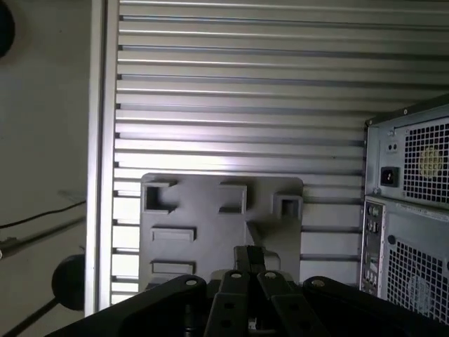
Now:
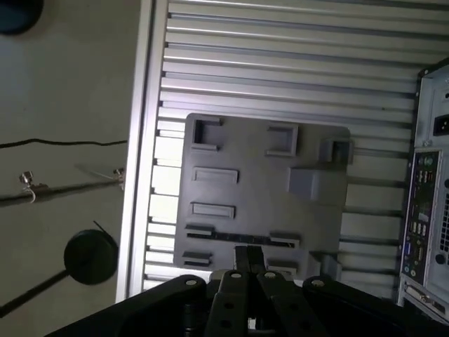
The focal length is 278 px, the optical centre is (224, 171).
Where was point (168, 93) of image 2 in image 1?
[122, 155]
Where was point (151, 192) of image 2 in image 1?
[113, 252]
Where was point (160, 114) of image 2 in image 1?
[116, 175]
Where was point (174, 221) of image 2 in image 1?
[137, 278]
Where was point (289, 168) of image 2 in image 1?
[244, 221]
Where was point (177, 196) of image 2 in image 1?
[138, 255]
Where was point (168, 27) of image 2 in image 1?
[118, 88]
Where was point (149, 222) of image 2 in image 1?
[112, 281]
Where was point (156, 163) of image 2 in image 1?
[115, 224]
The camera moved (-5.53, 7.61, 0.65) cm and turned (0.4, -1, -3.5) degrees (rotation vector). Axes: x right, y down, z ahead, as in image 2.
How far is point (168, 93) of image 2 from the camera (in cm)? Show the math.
Match in image 1: (122, 155)
Lens distortion: small
Without the rotation = (122, 155) rotated by (-0.4, 1, 3.5) degrees = (129, 151)
Shift in y = 151 - 93 = 58 px
Pixels from centre = 151 - 171 = -20 px
Depth = (focal length * move down - pixels from centre * move ahead) / shift = (278 * 7.61 - (-20) * 0.65) / 58 = (2115.58 - (-13)) / 58 = 2128.58 / 58 = 36.7 cm
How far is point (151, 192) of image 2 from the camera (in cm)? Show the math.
Match in image 1: (113, 252)
Lens distortion: small
Without the rotation = (113, 252) rotated by (-0.4, 1, 3.5) degrees = (114, 247)
Shift in y = 247 - 192 = 55 px
Pixels from centre = 247 - 171 = 76 px
Depth = (focal length * move down - pixels from centre * move ahead) / shift = (278 * 7.61 - 76 * 0.65) / 55 = (2115.58 - 49.4) / 55 = 2066.18 / 55 = 37.6 cm
